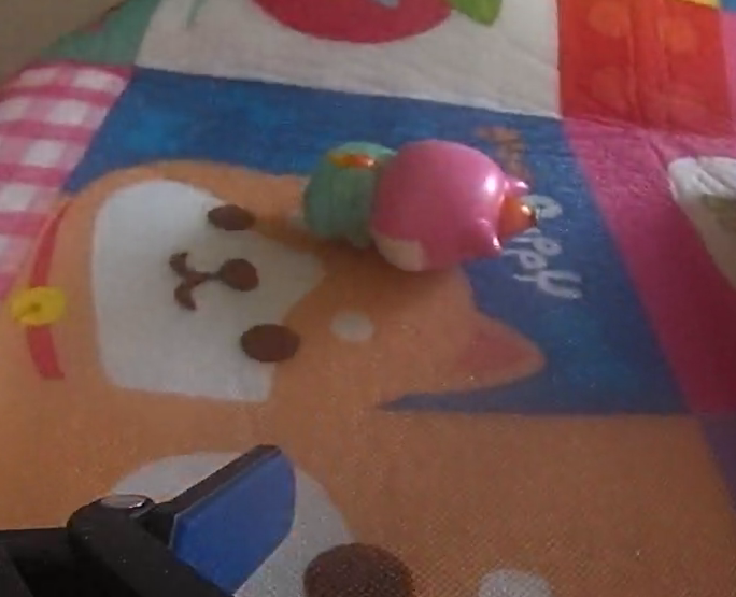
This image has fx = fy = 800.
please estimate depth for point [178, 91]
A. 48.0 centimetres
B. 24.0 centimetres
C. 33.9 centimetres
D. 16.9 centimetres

C. 33.9 centimetres

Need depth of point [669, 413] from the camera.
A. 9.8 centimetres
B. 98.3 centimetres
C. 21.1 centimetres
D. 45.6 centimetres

C. 21.1 centimetres

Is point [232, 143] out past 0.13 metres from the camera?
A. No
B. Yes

B. Yes

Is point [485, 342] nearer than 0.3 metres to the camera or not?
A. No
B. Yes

B. Yes

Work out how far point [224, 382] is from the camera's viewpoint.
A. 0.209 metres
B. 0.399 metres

A. 0.209 metres

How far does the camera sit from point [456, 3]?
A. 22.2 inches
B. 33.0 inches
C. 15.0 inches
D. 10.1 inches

C. 15.0 inches

